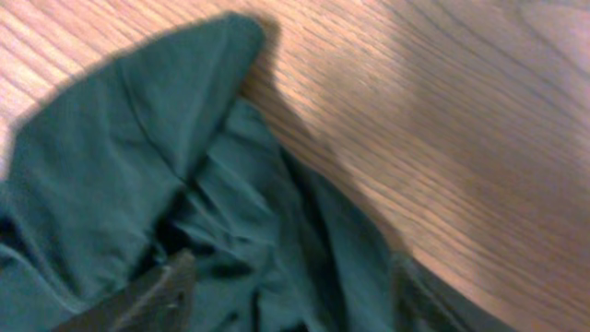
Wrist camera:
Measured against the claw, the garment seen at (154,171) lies left.
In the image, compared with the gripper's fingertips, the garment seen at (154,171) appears higher.
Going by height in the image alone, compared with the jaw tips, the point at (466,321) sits lower.
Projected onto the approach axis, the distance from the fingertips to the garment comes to 0.093 m.
